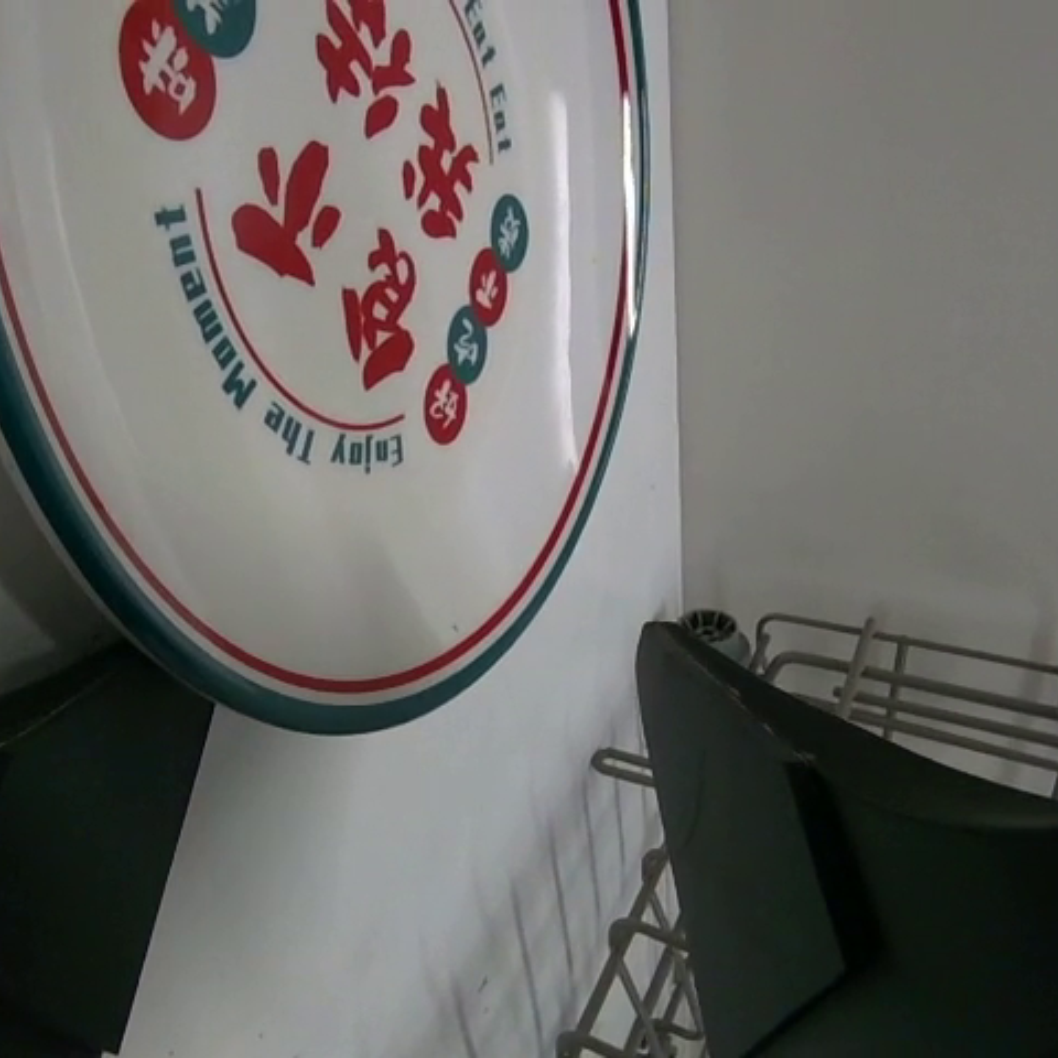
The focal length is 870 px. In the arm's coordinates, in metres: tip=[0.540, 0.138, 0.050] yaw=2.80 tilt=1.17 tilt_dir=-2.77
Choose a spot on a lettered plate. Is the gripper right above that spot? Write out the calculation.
Lettered plate: at (292, 263)
Where the gripper would land: (303, 609)
Offset right in the picture ≈ 0.006 m
Offset up in the picture ≈ 0.063 m
Picture right, in the arm's axes = (cos(yaw), sin(yaw)) = (cos(2.80), sin(2.80)) = (-0.942, 0.335)
Picture up, in the arm's axes = (-sin(yaw), cos(yaw)) = (-0.335, -0.942)
Move = offset right × picture right + offset up × picture up = 0.006 × (-0.942, 0.335) + 0.063 × (-0.335, -0.942) = (-0.027, -0.057) m
Goal = tip + move = (0.540, 0.138) + (-0.027, -0.057) = (0.513, 0.081) m
Length of the move = √((-0.027)² + (-0.057)²) = 0.063 m
Lined up (within 0.02 m)? 0.063 ≥ 0.02, so no
